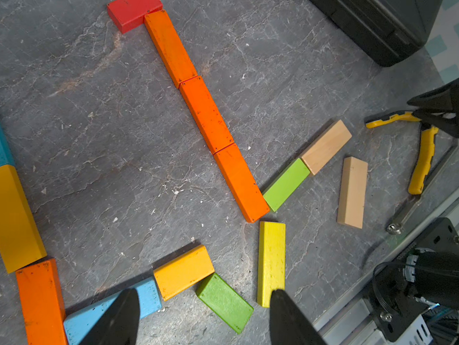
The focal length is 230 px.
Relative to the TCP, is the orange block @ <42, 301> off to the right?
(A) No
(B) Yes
A
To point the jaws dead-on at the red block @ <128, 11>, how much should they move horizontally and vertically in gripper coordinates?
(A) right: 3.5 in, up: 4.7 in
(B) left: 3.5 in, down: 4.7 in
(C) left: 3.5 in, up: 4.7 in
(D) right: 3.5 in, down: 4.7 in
C
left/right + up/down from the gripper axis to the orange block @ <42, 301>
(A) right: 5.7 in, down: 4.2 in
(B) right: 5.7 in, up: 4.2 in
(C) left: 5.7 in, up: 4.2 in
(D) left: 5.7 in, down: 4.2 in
D
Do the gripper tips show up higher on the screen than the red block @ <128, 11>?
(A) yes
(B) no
B
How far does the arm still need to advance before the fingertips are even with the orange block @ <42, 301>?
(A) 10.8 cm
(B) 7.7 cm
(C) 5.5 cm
B
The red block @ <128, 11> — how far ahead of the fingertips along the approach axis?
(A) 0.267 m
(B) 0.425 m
A
